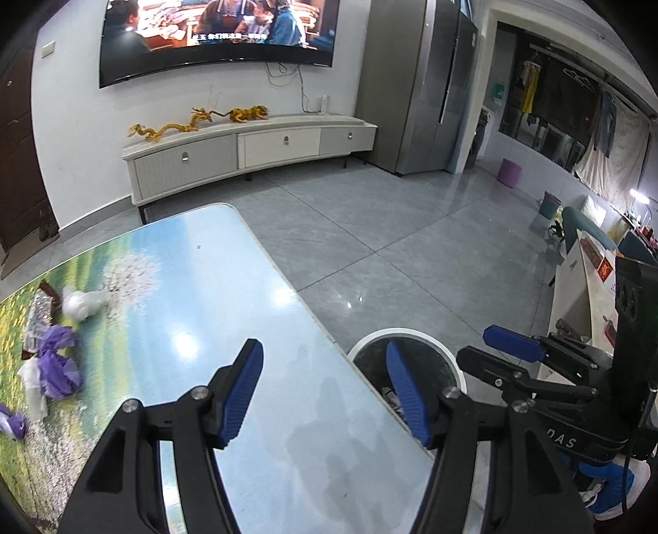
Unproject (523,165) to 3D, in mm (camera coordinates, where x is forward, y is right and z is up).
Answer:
(2574, 2897, 1632)

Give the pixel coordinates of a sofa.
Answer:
(585, 226)

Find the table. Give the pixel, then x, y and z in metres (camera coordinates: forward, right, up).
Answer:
(214, 296), at (0.249, -0.118, -0.021)

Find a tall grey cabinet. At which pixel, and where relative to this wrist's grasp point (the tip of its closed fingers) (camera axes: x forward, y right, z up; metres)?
(415, 90), offset (1.273, 0.667, 1.411)

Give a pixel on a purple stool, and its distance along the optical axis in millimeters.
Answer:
[509, 173], 2551 millimeters

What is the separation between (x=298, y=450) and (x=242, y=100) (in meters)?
1.762

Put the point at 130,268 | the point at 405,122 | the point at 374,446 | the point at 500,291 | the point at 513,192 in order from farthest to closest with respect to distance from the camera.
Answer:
the point at 513,192 > the point at 405,122 > the point at 500,291 > the point at 130,268 > the point at 374,446

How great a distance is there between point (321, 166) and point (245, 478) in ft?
6.488

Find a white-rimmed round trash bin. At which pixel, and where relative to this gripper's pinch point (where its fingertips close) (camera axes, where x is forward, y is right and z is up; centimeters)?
(450,357), offset (31.3, 25.0, -12.7)

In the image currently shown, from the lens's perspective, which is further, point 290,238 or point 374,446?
point 290,238

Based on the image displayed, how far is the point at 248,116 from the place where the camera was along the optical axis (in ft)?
4.149

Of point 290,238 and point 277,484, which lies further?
point 290,238

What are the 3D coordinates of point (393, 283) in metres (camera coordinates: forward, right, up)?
(0.973, 0.266, -0.026)

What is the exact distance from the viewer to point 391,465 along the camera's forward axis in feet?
0.488

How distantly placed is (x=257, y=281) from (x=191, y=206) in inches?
49.08

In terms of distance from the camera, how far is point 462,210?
1653 millimetres

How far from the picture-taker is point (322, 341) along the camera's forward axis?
0.745 ft

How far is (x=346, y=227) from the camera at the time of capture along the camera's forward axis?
123.1 cm

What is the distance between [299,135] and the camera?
1438mm

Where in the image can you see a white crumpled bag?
[82,304]

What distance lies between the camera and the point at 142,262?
10.62 inches

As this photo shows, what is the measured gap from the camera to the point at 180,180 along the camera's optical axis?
1.121 meters

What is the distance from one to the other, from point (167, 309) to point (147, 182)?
1178 mm
